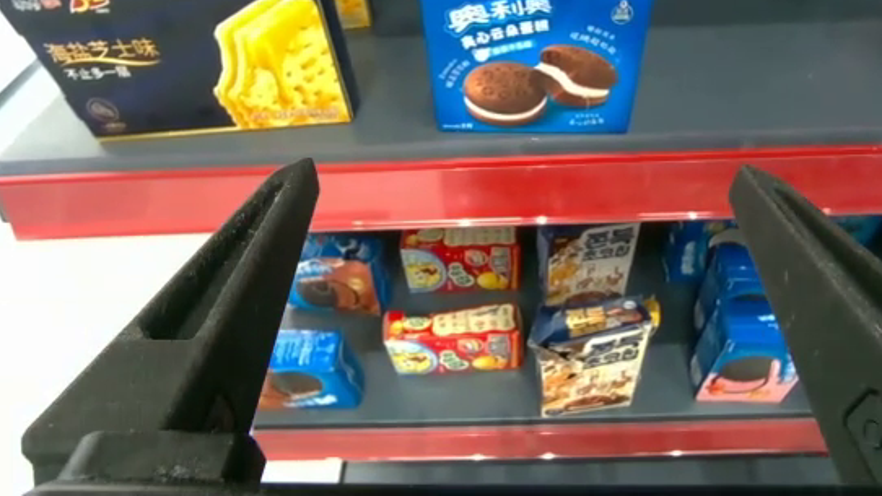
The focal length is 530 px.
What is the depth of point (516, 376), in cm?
62.8
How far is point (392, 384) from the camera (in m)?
0.629
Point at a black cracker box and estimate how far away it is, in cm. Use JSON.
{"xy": [205, 43], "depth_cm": 28.1}
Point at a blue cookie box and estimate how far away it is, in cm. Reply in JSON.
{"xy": [534, 21], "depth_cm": 25.7}
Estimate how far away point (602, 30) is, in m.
0.256
